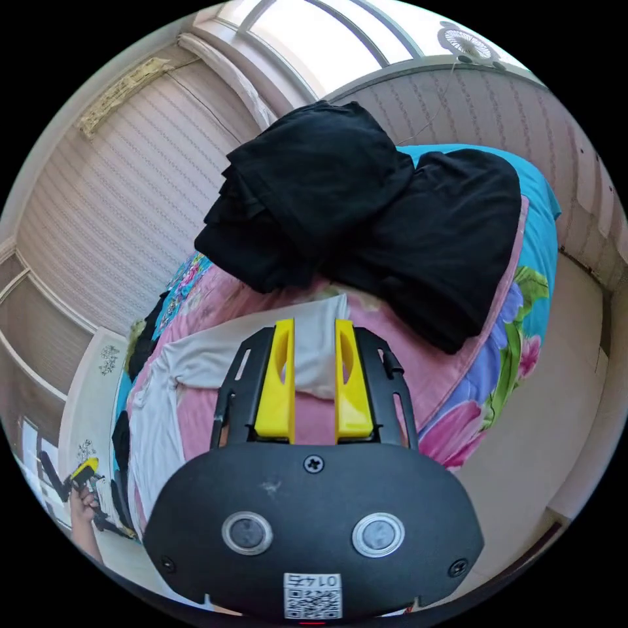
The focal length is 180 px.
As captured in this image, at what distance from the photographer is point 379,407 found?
0.211 feet

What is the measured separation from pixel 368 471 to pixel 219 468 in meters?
0.044

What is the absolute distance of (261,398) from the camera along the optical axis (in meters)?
0.069

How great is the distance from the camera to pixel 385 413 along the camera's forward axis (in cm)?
6.2

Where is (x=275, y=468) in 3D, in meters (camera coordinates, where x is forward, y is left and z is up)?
(0.042, 0.011, -0.042)

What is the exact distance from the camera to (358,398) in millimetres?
69

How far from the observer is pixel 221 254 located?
191 mm

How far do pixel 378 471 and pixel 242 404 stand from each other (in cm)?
5.4

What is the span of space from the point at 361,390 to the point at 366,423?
0.015 m

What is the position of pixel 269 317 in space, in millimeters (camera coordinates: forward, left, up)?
(227, 58, 3)

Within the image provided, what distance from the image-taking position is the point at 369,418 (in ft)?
0.200

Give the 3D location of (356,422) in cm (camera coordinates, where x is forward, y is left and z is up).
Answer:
(6.0, -1.5, -3.7)

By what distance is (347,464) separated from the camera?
43 millimetres

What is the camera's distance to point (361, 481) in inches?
1.51

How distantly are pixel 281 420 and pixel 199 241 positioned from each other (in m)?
0.229

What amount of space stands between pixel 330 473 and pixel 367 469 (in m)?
0.011

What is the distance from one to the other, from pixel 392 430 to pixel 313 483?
0.111ft

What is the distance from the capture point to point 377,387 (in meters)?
0.072
